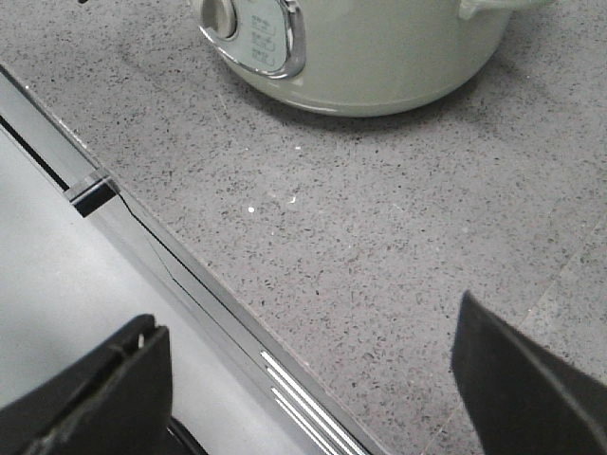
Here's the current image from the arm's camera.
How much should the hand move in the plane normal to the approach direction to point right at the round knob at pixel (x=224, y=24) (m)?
Left: 0.05 m; up: 0.08 m
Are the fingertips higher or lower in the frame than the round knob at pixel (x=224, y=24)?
Lower
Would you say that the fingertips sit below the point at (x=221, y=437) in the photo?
No
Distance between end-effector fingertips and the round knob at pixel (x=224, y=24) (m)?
Roughly 0.24 m
